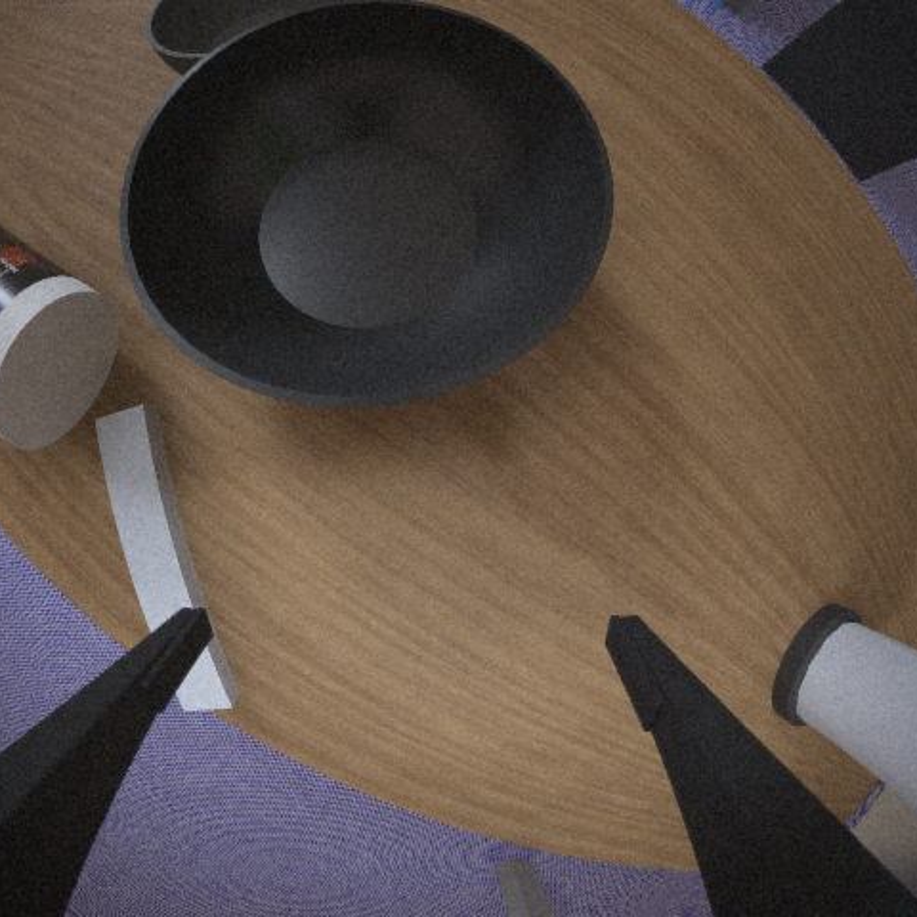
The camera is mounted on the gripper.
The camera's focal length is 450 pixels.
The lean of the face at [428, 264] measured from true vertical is 90 deg.
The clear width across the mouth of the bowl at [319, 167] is 15.2 cm.
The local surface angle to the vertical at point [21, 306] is 57 deg.
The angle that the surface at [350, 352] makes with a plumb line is 44 deg.
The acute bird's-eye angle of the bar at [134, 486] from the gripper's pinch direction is 79 deg.
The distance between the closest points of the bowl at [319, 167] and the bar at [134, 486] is 4.7 cm.
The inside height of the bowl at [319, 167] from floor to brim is 5.6 cm.
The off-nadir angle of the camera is 10 deg.
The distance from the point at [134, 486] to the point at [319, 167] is 15.3 cm.
